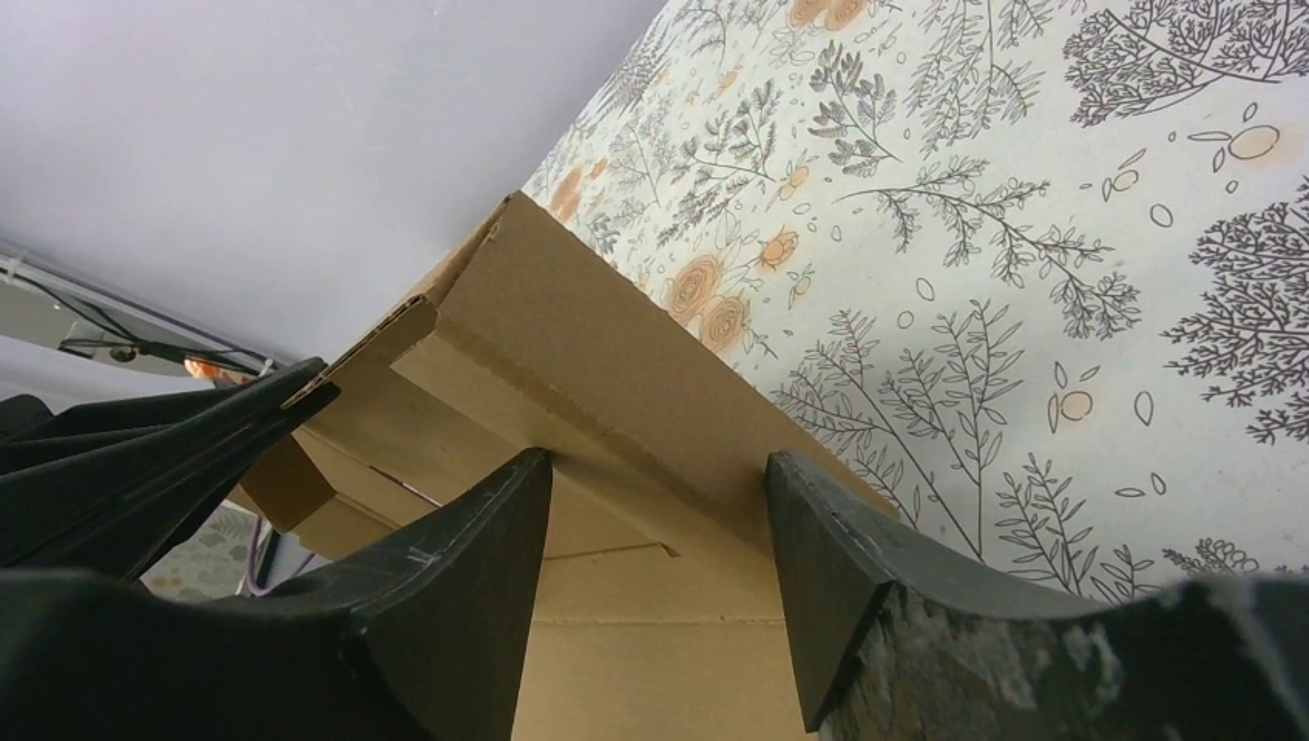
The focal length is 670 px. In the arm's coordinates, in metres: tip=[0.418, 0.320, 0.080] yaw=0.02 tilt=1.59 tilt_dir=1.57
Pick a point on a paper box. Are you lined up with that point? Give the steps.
Paper box: pixel (525, 355)
Spot straight below the gripper: (657, 460)
Error right in the picture ≈ 0.011 m, ignoring height (the point only appears left of the landing spot because of the viewpoint)
Error up in the picture ≈ -0.002 m
Picture right, in the arm's axes = (cos(yaw), sin(yaw)) = (cos(0.02), sin(0.02)) = (1.000, 0.020)
Picture up, in the arm's axes = (-sin(yaw), cos(yaw)) = (-0.020, 1.000)
Move = error right × picture right + error up × picture up = 0.011 × (1.000, 0.020) + (-0.002) × (-0.020, 1.000) = (0.011, -0.002) m
Target = tip + move = (0.418, 0.320) + (0.011, -0.002) = (0.429, 0.318) m
Distance to move = √(0.011² + (-0.002)²) = 0.011 m
Lined up (within 0.02 m)? 0.011 < 0.02, so yes
